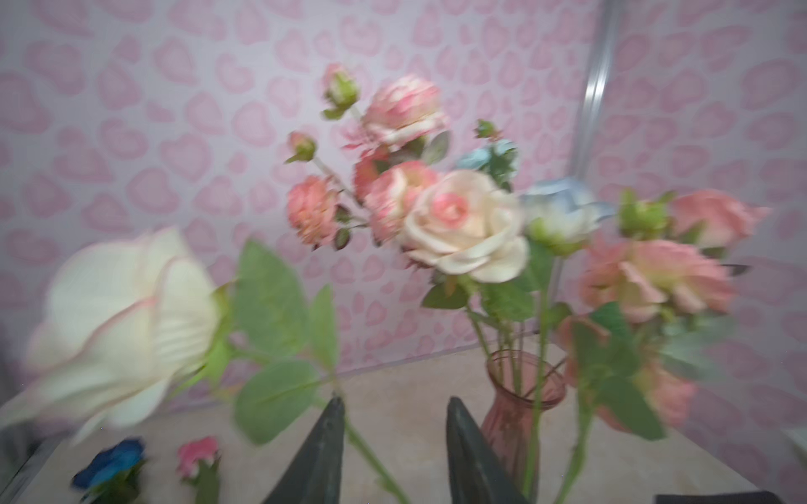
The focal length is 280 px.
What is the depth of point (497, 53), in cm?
62.7
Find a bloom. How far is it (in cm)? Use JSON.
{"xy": [463, 223], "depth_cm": 18.2}
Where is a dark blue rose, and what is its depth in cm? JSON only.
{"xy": [122, 457], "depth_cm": 41.2}
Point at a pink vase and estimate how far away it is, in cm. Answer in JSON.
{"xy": [508, 421], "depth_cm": 37.4}
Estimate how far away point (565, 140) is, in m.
0.744
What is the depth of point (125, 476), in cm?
40.3
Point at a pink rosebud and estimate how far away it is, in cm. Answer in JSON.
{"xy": [312, 200], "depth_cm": 29.1}
